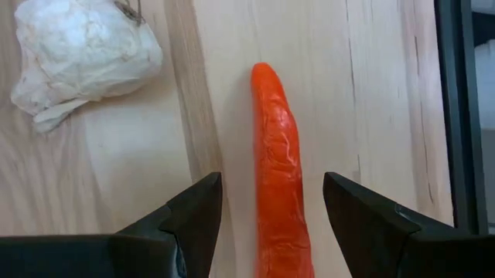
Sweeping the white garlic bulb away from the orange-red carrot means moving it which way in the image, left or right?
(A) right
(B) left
B
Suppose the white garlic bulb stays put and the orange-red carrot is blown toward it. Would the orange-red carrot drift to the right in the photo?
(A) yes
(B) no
B
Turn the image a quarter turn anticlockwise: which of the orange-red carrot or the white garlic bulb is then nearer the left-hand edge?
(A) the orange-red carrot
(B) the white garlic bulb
B
